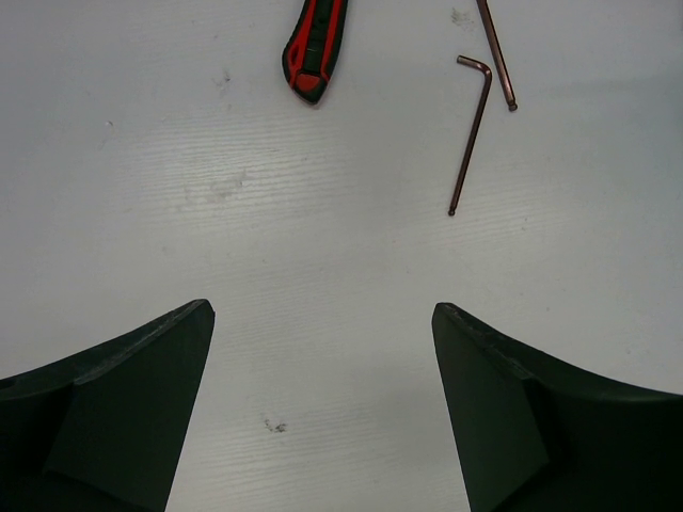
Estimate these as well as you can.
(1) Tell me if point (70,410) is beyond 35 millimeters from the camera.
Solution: yes
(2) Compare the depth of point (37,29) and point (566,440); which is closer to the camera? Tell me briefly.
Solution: Closer: point (566,440)
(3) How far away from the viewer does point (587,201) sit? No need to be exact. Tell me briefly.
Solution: Looks like 337 millimeters.
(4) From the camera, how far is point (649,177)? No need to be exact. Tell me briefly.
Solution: 340 millimeters from the camera.
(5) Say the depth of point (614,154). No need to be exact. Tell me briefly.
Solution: 338 millimeters from the camera.
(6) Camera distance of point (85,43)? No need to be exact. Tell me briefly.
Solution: Close to 317 millimeters.
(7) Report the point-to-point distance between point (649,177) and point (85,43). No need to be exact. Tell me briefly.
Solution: Approximately 462 millimeters.
